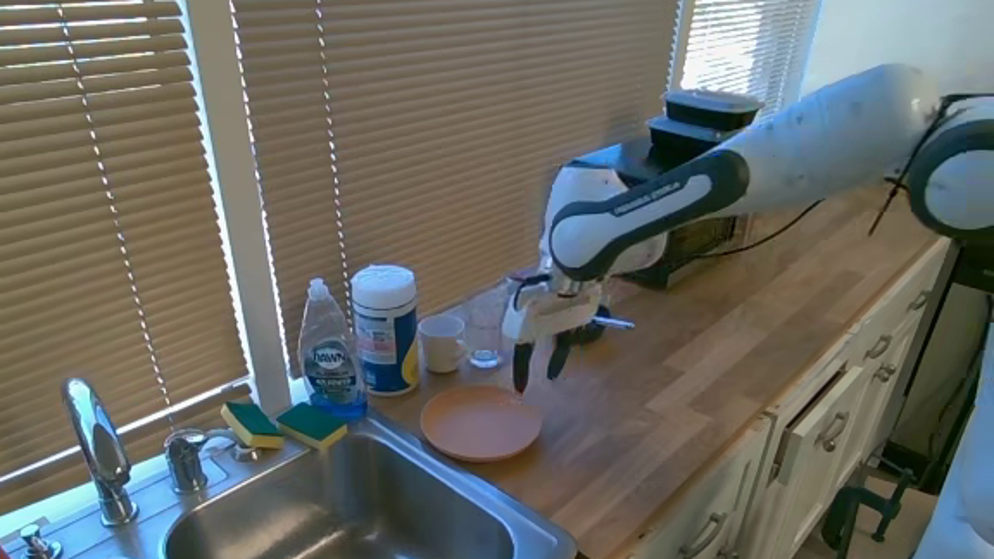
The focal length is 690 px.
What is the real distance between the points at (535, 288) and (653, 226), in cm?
23.1
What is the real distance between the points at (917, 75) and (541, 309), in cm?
50.3
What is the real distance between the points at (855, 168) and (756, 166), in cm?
9.0
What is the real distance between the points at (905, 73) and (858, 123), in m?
0.055
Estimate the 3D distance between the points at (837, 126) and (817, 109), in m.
0.031
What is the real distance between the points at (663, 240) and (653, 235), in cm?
12.7
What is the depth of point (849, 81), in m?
0.684
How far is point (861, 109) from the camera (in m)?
0.663
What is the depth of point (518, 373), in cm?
105.7
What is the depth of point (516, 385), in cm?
107.0
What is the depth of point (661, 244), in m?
0.909
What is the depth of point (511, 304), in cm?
98.2
